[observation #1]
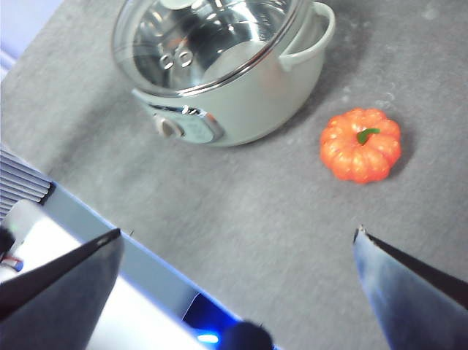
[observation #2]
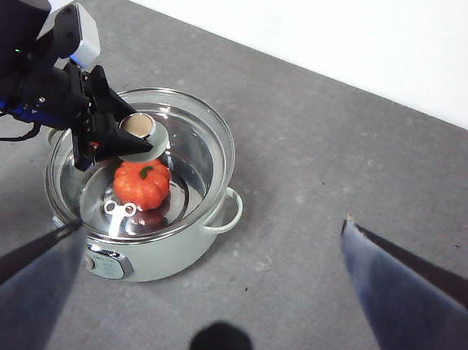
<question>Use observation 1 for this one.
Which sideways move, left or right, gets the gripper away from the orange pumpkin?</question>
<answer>Left.</answer>
